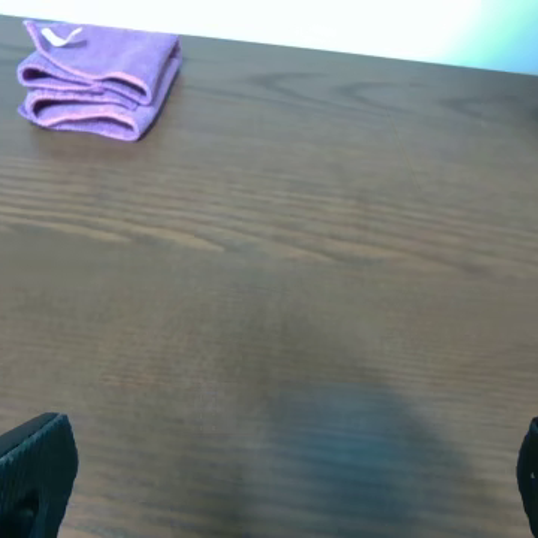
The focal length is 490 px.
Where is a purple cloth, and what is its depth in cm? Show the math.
Position in the image: (105, 78)
Endpoints: (16, 72), (169, 90)
Size in the image = √((169 - 16)² + (90 - 72)²) = 154 px
Real size ≈ 12.0 cm
Distance = focal length · real size / size in the image = 490 · 12.0 / 154 = 38.2 cm
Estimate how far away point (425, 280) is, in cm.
31.9
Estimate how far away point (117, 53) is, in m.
0.403
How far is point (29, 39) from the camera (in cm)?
51.3
